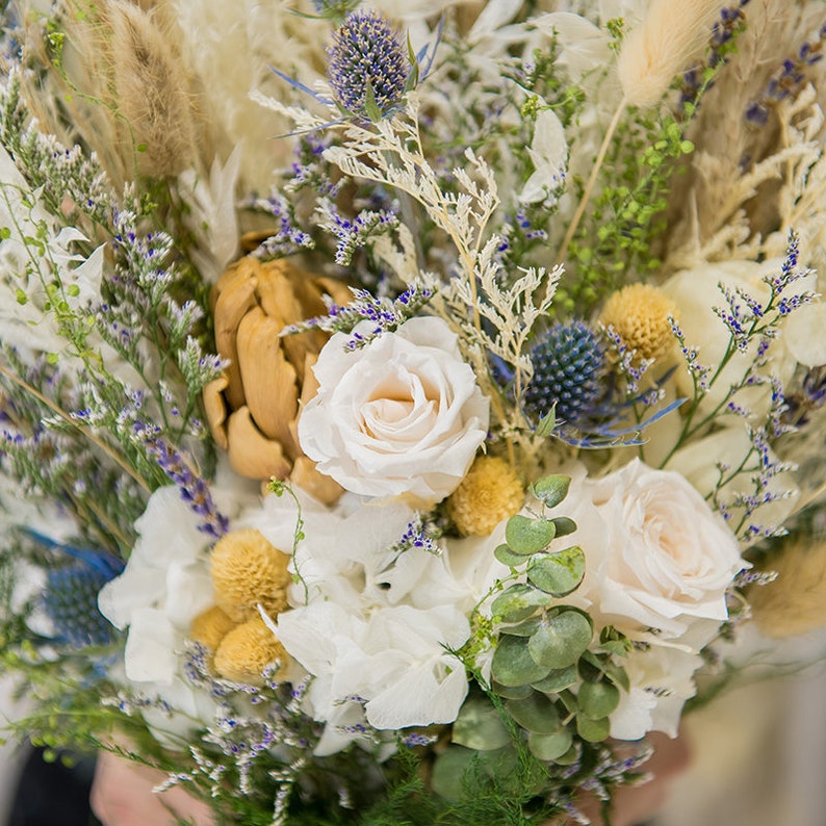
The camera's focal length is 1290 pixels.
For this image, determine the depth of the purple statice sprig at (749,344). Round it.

The camera sees the purple statice sprig at (749,344) at a depth of 38 centimetres.

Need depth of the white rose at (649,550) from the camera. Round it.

From the viewpoint of this photo, the white rose at (649,550) is 36 centimetres away.

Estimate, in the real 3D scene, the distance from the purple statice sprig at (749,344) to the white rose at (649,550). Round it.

A string stretched from the purple statice sprig at (749,344) to the white rose at (649,550) would measure 7 centimetres.

